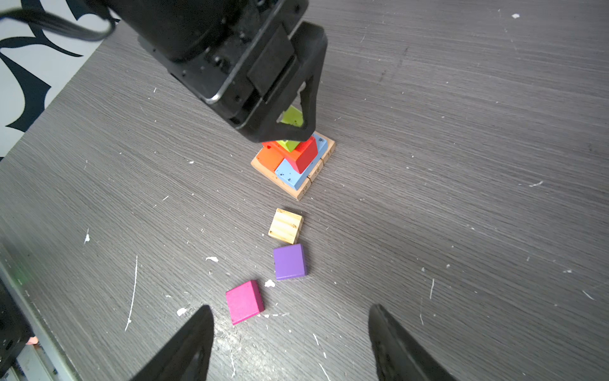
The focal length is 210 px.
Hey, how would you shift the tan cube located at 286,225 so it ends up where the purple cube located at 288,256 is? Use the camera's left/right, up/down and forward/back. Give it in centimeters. 0.3 centimetres to the right, then 2.7 centimetres down, then 1.2 centimetres back
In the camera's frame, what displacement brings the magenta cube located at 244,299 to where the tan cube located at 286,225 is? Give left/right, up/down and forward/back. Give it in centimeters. 4.1 centimetres to the right, then 6.6 centimetres up, then 1.6 centimetres forward
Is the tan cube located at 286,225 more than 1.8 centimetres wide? yes
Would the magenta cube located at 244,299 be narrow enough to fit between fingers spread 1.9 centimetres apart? no
